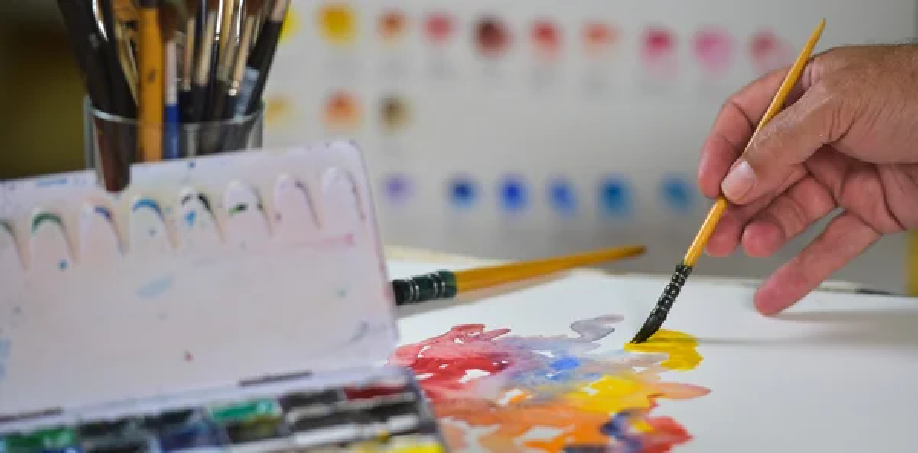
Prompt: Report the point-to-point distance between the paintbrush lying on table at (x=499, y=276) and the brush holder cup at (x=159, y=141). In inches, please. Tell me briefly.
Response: Looks like 9.9 inches.

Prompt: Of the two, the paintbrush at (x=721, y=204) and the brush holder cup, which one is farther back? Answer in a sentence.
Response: The paintbrush, it's more distant.

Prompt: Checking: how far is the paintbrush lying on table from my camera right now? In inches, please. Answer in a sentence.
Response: The camera is 36.3 inches from the paintbrush lying on table.

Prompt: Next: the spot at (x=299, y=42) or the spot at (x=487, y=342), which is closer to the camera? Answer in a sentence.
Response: It looks like the spot at (x=487, y=342) is nearer.

